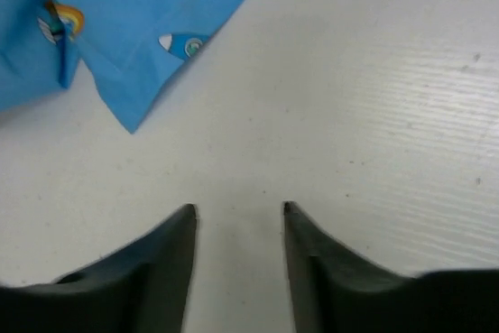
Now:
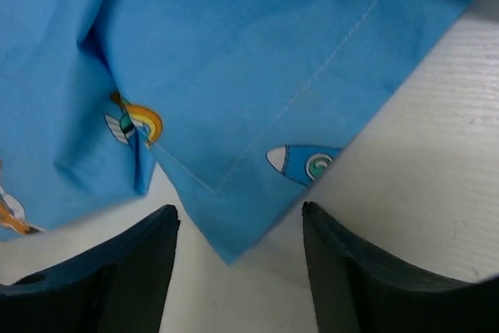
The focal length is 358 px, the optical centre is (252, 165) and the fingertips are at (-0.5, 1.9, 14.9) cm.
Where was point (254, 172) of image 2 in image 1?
[149, 52]
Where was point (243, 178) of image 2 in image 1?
[141, 57]
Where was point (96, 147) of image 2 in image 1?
[28, 41]
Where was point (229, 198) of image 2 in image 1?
[130, 74]
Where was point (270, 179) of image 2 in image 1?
[160, 56]
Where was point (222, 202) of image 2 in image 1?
[127, 80]
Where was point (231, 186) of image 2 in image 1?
[132, 64]
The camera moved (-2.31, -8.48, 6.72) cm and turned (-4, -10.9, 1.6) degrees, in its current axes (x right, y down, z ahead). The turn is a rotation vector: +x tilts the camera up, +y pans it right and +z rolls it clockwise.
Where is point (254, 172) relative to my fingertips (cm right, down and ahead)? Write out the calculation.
In image 1: (149, 52)
Lens distortion: small
Without the rotation = (149, 52) rotated by (4, 10.9, -1.6) degrees = (215, 30)
Disparity in y = 30 - 172 = -142 px
Pixels from centre = 30 - 165 = -135 px
Depth = (focal length · move down - pixels from centre · move ahead) / disparity = (358 · (-8.48) - (-135) · 6.72) / (-142) = (-3035.84 - (-907.2)) / (-142) = -2128.64 / (-142) = 15.0 cm
Right of the camera = (x - centre x) · depth / focal length = (254 - 252) · 15.0 / 358 = 0.1 cm
Down from the camera = (y - centre y) · depth / focal length = (172 - 165) · 15.0 / 358 = 0.3 cm
Offset = (right, down, depth) - fingertips = (0.1, 0.3, 15.0) - (-0.5, 1.9, 14.9) = (0.6, -1.6, 0.1) cm
If I closed now, would that point be between the fingertips? maybe
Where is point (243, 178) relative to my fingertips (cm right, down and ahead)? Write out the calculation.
In image 1: (141, 57)
Lens distortion: small
Without the rotation = (141, 57) rotated by (4, 10.9, -1.6) degrees = (207, 36)
Disparity in y = 36 - 178 = -142 px
Pixels from centre = 36 - 165 = -129 px
Depth = (focal length · move down - pixels from centre · move ahead) / disparity = (358 · (-8.48) - (-129) · 6.72) / (-142) = (-3035.84 - (-866.88)) / (-142) = -2168.96 / (-142) = 15.3 cm
Right of the camera = (x - centre x) · depth / focal length = (243 - 252) · 15.3 / 358 = -0.4 cm
Down from the camera = (y - centre y) · depth / focal length = (178 - 165) · 15.3 / 358 = 0.6 cm
Offset = (right, down, depth) - fingertips = (-0.4, 0.6, 15.3) - (-0.5, 1.9, 14.9) = (0.1, -1.3, 0.4) cm
If I closed now, would that point be between the fingertips? maybe
